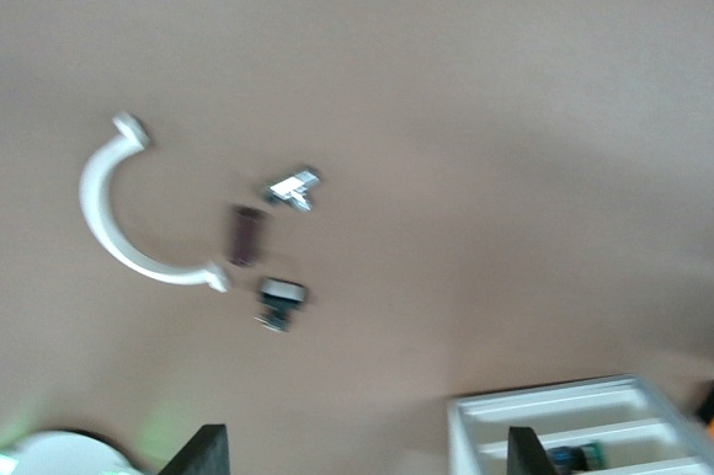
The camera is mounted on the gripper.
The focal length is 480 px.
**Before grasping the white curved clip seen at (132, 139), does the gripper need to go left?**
Yep

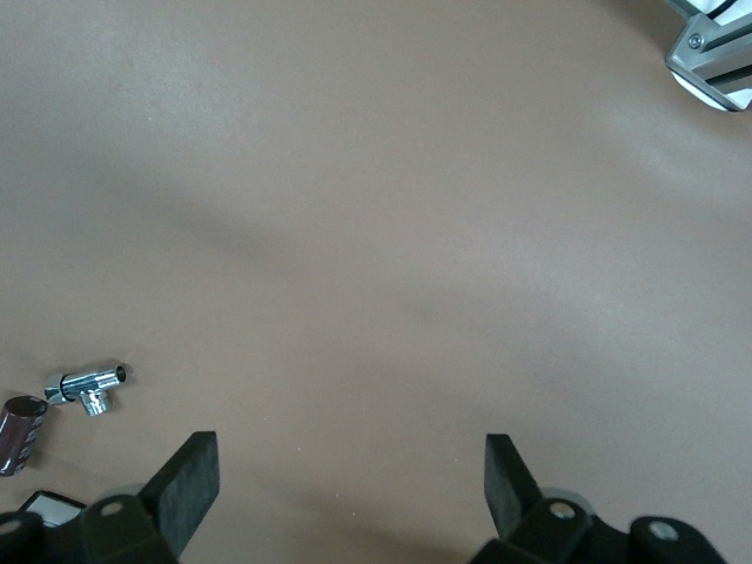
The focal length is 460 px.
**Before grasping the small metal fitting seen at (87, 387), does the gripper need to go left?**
Yep

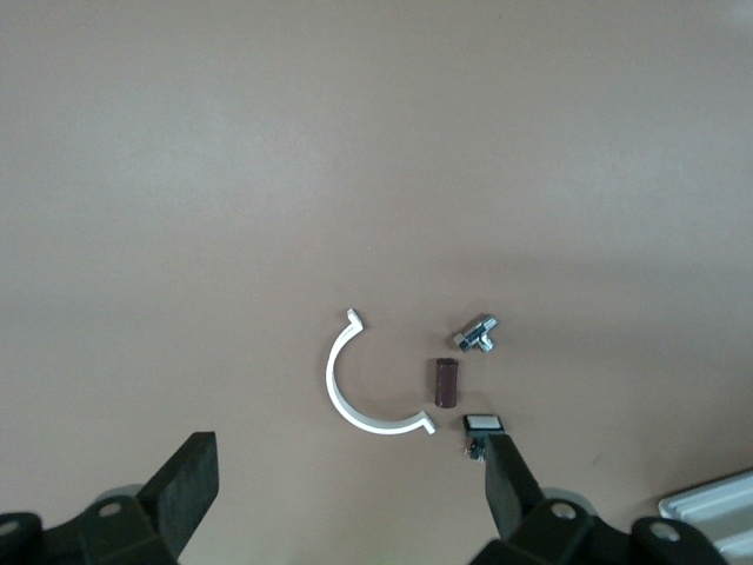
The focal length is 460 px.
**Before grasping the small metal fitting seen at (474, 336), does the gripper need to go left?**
Nope

